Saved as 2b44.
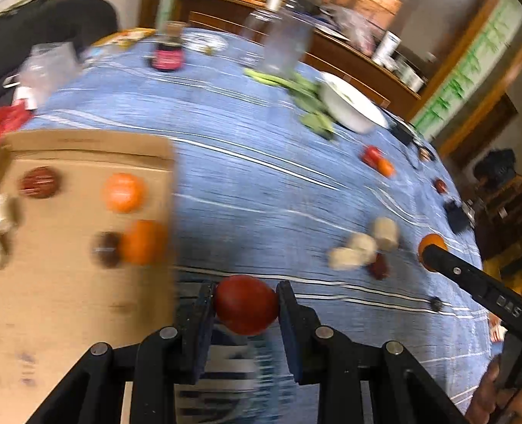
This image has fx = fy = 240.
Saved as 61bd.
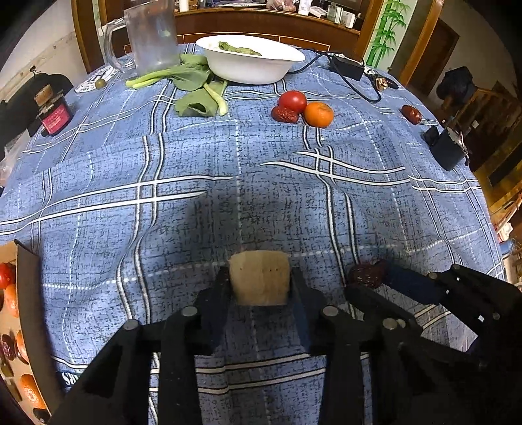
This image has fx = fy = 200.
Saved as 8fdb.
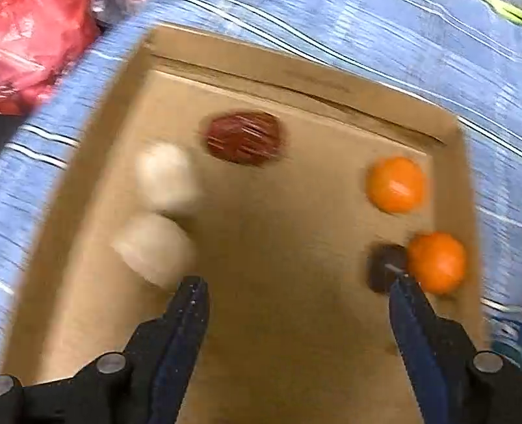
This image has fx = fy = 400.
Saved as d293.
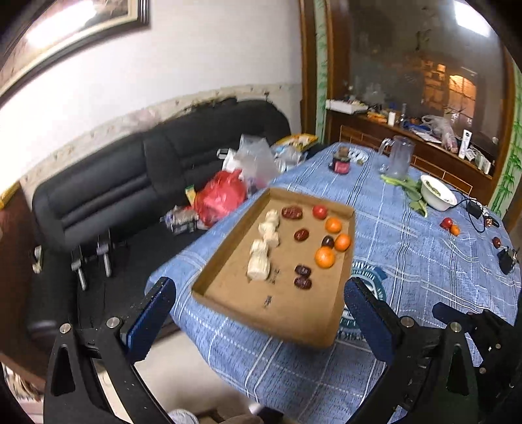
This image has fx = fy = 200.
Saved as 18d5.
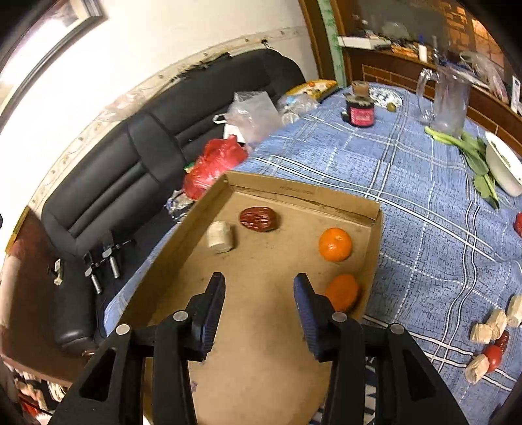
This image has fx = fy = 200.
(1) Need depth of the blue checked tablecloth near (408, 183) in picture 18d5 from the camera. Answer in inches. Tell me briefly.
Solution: Approximately 8.4 inches.
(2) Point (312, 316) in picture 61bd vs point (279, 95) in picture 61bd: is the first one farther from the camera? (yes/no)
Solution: no
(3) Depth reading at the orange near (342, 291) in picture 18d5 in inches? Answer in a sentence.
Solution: The camera is 5.9 inches from the orange near (342, 291) in picture 18d5.
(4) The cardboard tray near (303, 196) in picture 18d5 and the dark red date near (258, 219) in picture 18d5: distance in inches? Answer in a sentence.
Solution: I'd say 2.3 inches.
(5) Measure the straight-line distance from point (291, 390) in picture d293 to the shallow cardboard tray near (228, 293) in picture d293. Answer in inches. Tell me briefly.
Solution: About 6.8 inches.
